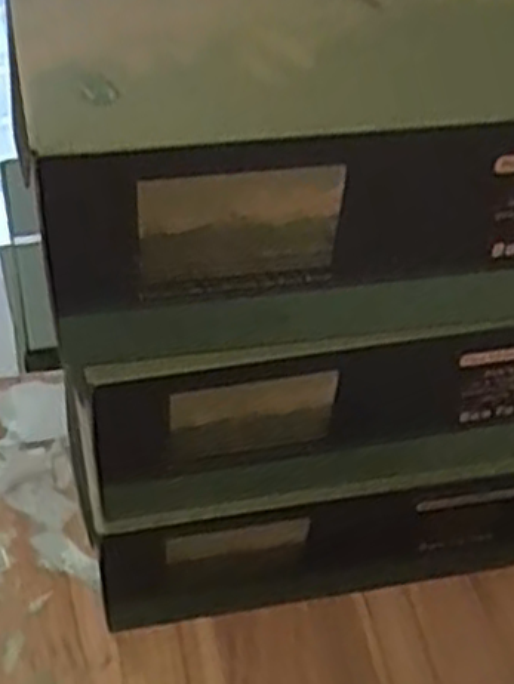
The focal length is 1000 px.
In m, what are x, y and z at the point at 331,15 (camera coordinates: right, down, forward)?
(0.037, -0.161, 0.508)

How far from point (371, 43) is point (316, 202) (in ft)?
0.29

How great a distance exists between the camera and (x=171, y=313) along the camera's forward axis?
49.3 centimetres

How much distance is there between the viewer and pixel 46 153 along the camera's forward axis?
423 millimetres

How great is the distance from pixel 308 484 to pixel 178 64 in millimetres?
262

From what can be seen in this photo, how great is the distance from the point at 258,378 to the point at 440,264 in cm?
11.3

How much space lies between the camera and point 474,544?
0.71 meters

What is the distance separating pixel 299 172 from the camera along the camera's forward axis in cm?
45.0

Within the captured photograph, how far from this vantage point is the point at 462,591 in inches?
28.75

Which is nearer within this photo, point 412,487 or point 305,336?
point 305,336

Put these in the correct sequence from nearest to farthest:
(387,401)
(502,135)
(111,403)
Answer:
(502,135)
(111,403)
(387,401)

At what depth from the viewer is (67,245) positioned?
1.477 ft

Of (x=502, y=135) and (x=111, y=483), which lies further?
(x=111, y=483)

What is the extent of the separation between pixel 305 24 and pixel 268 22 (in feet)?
0.06

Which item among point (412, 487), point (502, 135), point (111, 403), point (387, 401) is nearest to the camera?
point (502, 135)

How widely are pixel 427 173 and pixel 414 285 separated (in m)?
0.07

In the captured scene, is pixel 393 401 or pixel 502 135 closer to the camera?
pixel 502 135

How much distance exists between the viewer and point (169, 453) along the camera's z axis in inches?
22.24

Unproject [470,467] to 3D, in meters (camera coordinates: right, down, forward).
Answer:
(0.138, 0.081, 0.639)

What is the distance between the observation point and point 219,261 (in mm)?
476

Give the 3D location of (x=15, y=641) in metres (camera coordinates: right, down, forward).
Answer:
(-0.168, 0.208, 0.678)

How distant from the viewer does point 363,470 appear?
24.24 inches

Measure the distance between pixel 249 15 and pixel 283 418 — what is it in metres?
0.21
